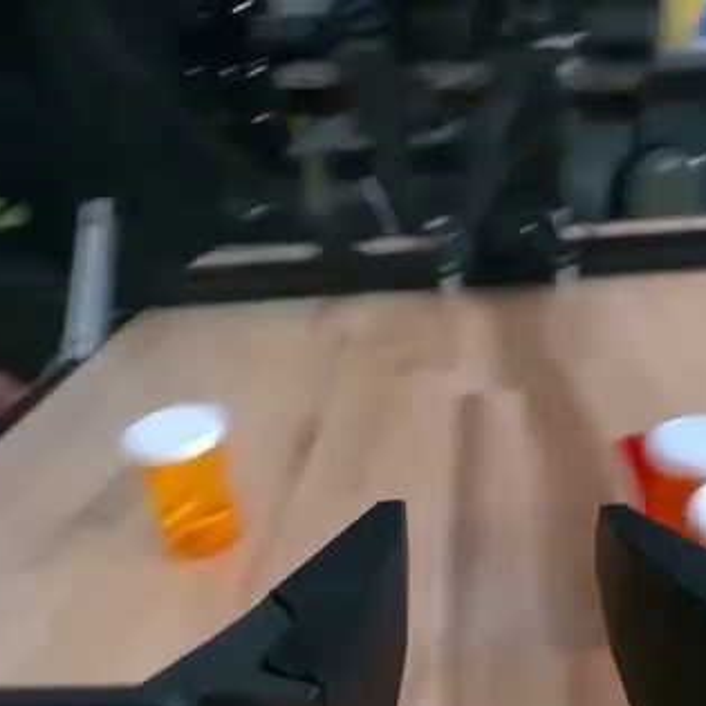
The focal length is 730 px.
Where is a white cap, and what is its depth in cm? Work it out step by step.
Location: (178, 433)
Edges: (125, 447), (227, 421)
Size in the image = sqrt((227 - 125)**2 + (447 - 421)**2) = 105 px
Physical size ~ 4.8 cm
Depth = focal length * physical size / size in the image = 730 * 4.8 / 105 = 33.4 cm
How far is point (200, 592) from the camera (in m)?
0.34
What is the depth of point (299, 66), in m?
0.33
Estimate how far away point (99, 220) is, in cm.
65.3
